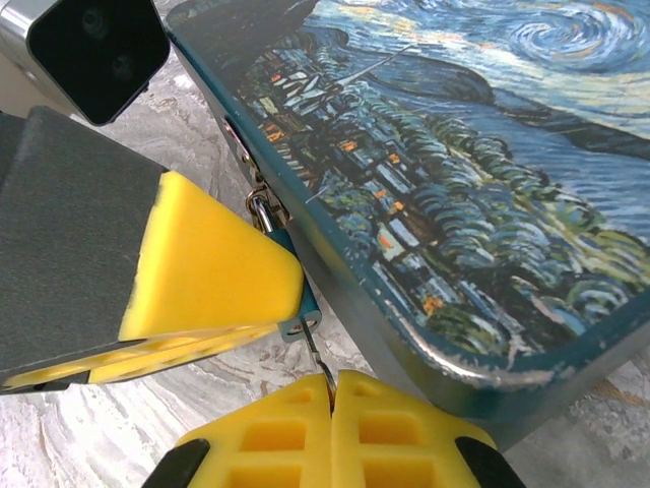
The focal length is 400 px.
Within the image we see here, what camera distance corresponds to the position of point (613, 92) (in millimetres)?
85

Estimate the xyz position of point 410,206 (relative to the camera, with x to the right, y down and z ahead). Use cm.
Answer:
(1.7, -0.7, 7.8)

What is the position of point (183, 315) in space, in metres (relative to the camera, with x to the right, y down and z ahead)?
(-0.028, 0.014, 0.077)

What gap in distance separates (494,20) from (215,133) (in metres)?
0.211

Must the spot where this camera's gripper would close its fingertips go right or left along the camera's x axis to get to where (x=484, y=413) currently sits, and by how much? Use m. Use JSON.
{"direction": "right", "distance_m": 0.026}

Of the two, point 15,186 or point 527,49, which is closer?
point 15,186

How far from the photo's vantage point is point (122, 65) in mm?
135

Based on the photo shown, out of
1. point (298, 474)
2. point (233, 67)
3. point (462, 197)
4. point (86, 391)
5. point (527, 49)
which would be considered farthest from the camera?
point (86, 391)

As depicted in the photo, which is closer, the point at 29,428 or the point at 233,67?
the point at 233,67

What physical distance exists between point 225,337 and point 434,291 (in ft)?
0.210

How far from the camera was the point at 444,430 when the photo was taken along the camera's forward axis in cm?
6.5

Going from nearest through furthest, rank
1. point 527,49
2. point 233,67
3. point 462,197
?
point 462,197 < point 527,49 < point 233,67

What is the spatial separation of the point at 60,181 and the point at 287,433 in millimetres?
66

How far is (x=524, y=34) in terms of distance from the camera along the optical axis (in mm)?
102

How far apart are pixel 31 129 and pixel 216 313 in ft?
0.177

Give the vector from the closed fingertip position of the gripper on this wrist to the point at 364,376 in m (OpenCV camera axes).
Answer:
(0.007, -0.006, -0.005)

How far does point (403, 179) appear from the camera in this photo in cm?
8.2

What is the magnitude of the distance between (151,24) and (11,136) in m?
0.079

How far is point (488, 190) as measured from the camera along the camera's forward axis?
3.07 inches

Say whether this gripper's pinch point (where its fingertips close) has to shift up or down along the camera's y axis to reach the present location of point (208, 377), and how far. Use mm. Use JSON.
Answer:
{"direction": "down", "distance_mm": 26}

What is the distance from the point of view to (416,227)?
0.246ft

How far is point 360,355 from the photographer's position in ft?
0.522

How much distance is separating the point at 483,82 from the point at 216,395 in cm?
15.9

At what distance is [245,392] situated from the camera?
17.1 cm

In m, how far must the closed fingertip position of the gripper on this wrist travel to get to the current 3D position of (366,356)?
0.059

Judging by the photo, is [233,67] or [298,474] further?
[233,67]

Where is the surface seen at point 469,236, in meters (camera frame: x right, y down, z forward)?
(0.027, -0.001, 0.073)
